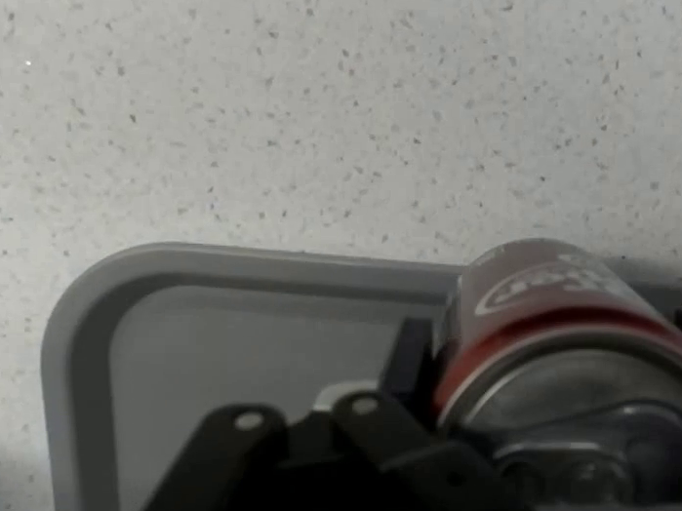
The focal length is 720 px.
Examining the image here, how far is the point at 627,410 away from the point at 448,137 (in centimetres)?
15.2

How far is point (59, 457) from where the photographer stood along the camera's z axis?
0.291 metres

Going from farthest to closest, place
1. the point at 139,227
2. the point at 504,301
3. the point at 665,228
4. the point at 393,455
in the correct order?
the point at 139,227, the point at 665,228, the point at 504,301, the point at 393,455

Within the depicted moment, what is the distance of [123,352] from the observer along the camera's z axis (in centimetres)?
28.8

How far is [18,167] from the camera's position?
11.01 inches

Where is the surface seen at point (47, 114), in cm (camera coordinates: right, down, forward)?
(-10.4, -5.0, 27.3)

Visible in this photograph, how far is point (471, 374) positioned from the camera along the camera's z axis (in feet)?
0.396

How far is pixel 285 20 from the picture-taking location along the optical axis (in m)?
0.251

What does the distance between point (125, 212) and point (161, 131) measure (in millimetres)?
34

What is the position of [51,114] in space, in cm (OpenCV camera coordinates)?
(-10.3, -5.0, 27.3)

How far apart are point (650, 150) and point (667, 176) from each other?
11 mm

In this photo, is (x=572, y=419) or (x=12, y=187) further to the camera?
(x=12, y=187)

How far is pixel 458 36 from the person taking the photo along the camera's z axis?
24.4 cm

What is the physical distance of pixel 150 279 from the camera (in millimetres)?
270

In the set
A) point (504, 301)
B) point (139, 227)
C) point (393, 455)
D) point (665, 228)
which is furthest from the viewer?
point (139, 227)

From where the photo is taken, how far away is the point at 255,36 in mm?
254

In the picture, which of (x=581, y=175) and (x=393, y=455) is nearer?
(x=393, y=455)

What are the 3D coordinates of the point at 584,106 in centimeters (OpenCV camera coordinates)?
(8.5, -5.2, 24.3)

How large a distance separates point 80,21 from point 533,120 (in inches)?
6.32

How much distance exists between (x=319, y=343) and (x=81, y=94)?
12.4 cm

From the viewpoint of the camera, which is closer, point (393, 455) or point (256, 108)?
point (393, 455)

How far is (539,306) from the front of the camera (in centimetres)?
12.8

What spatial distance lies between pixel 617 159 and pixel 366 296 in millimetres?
103
